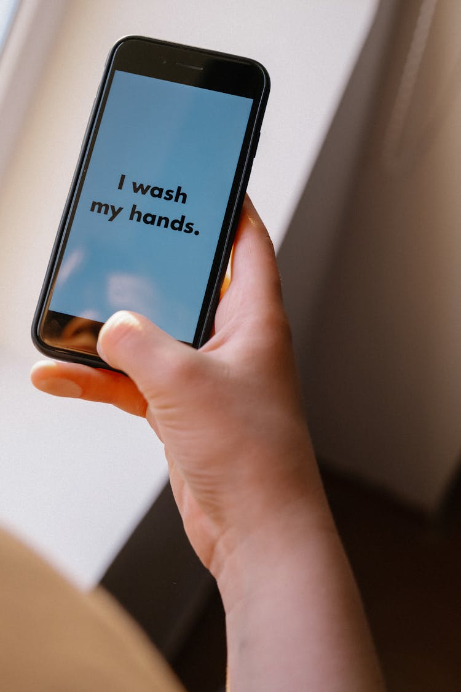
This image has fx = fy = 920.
* **d_depth(point <453, 57>, point <169, 277>):** 5.0 inches.
* **further back: point <243, 311> or point <30, 436>:** Point <30, 436>.
* **distance point <30, 436> to the black smartphone at <153, 197>:** 5.5 inches.
